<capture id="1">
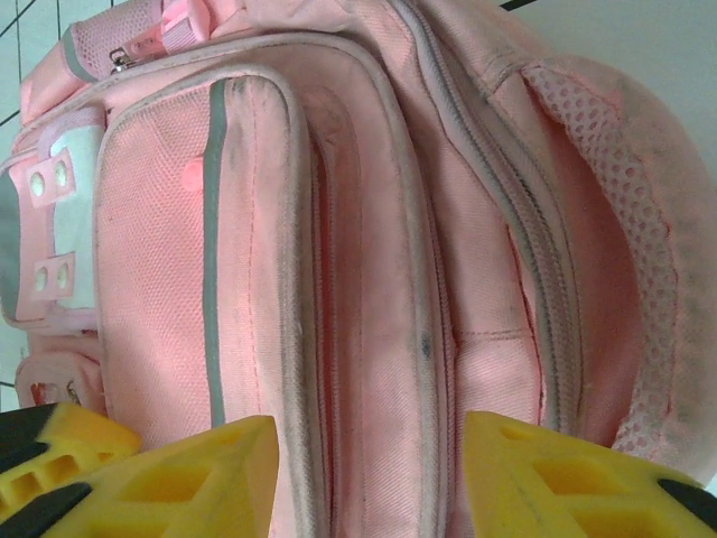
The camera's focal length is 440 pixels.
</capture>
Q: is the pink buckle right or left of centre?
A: Left.
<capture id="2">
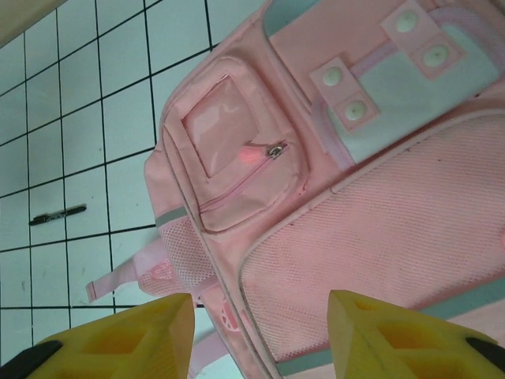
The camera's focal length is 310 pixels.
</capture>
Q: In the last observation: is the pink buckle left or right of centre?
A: Right.
